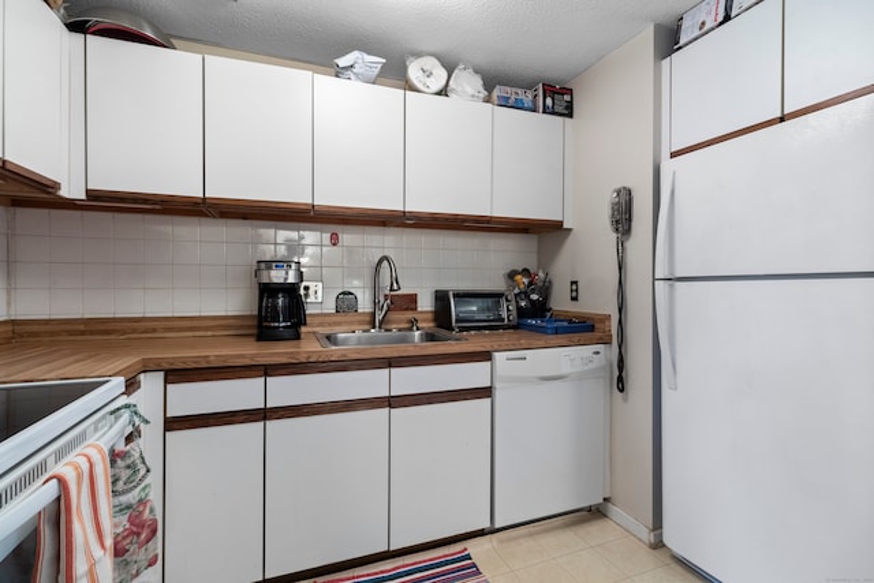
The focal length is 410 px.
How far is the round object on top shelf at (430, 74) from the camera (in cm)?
202.0
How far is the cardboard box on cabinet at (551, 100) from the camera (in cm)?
228.7
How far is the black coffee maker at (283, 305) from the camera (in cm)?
187.6
